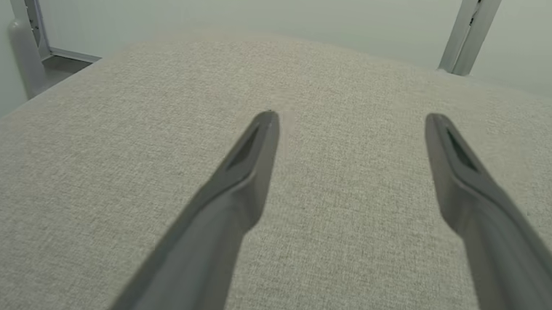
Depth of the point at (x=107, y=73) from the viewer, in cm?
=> 38 cm
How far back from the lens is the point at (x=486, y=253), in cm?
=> 6 cm
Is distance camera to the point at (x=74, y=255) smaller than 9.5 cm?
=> no
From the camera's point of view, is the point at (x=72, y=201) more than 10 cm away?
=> yes
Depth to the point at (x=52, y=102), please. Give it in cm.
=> 34 cm
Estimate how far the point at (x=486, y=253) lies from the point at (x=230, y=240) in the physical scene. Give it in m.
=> 0.05 m
